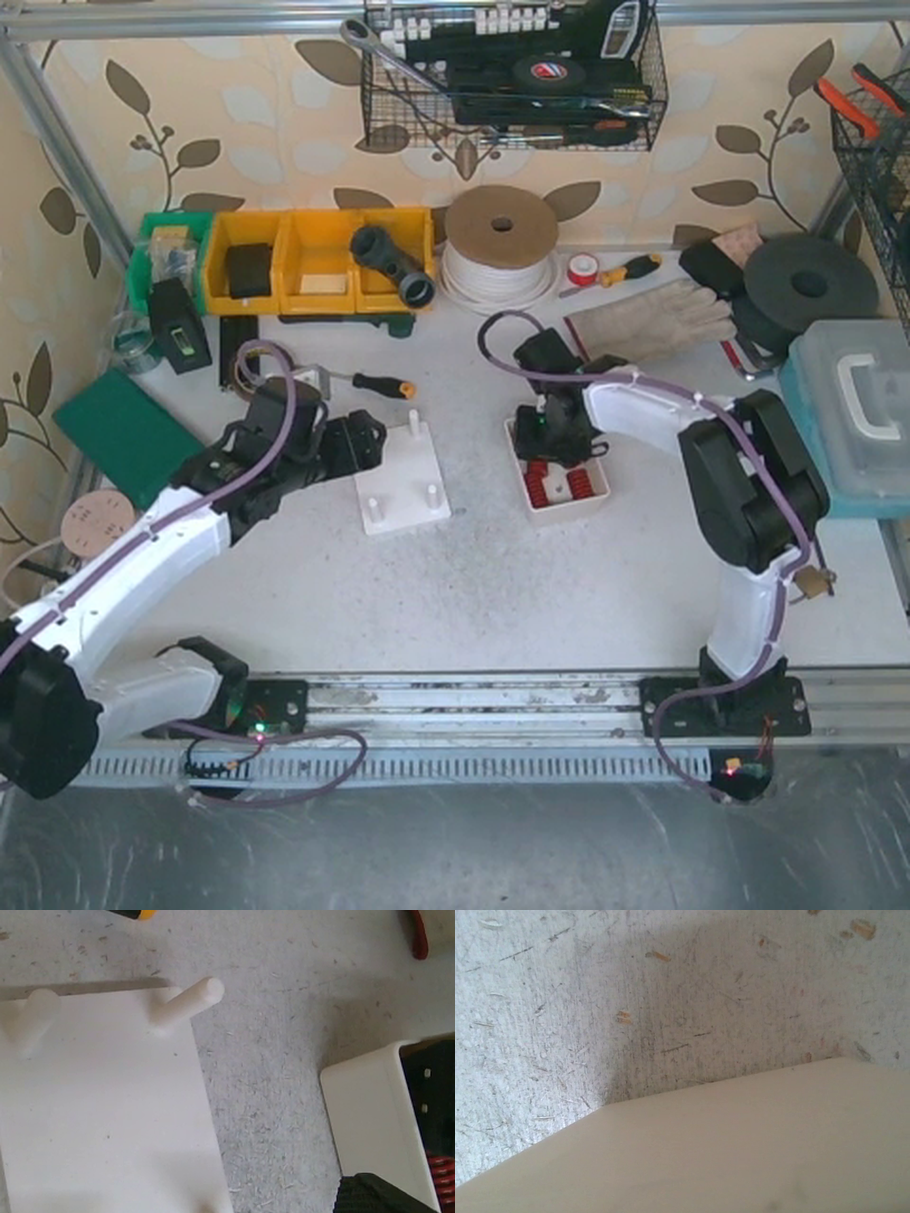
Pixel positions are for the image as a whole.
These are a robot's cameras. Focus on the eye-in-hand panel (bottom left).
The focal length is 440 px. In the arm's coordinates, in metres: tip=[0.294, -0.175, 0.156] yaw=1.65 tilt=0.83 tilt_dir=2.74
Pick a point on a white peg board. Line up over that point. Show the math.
White peg board: pixel (102, 1140)
Going straight down, the gripper lands at: (47, 1181)
Offset right in the picture ≈ 0.028 m
Offset up in the picture ≈ 0.020 m
Picture right, in the arm's axes = (cos(yaw), sin(yaw)) = (cos(1.65), sin(1.65)) = (-0.079, 0.997)
Picture up, in the arm's axes = (-sin(yaw), cos(yaw)) = (-0.997, -0.079)
Move = offset right × picture right + offset up × picture up = 0.028 × (-0.079, 0.997) + 0.020 × (-0.997, -0.079) = (-0.022, 0.026) m
New position = tip + move = (0.294, -0.175) + (-0.022, 0.026) = (0.272, -0.149) m
Length of the move = √((-0.022)² + 0.026²) = 0.034 m
Already lined up (within 0.02 m)? 0.034 ≥ 0.02, so no
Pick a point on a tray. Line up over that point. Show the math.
Tray: pixel (367, 1118)
Going straight down, the gripper lands at: (47, 1181)
Offset right in the picture ≈ 0.203 m
Offset up in the picture ≈ 0.036 m
Picture right, in the arm's axes = (cos(yaw), sin(yaw)) = (cos(1.65), sin(1.65)) = (-0.079, 0.997)
Picture up, in the arm's axes = (-sin(yaw), cos(yaw)) = (-0.997, -0.079)
Move = offset right × picture right + offset up × picture up = 0.203 × (-0.079, 0.997) + 0.036 × (-0.997, -0.079) = (-0.052, 0.200) m
New position = tip + move = (0.294, -0.175) + (-0.052, 0.200) = (0.242, 0.025) m
Length of the move = √((-0.052)² + 0.200²) = 0.207 m
Already lined up (within 0.02 m)? 0.207 ≥ 0.02, so no
